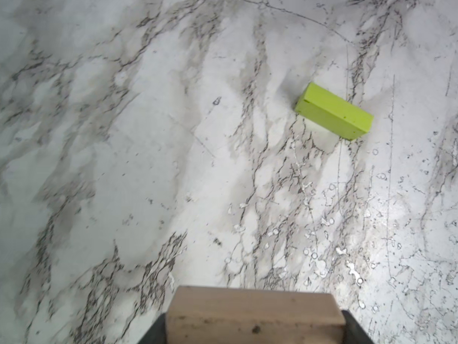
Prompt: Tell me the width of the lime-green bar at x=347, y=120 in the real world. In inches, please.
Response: 1.1 inches

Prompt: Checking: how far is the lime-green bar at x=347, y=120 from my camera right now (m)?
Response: 0.206 metres

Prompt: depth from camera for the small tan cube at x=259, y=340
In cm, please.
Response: 8.3 centimetres

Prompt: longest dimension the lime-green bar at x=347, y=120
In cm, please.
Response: 6.1 centimetres

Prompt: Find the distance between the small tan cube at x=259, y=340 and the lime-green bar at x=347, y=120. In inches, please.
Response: 6.8 inches

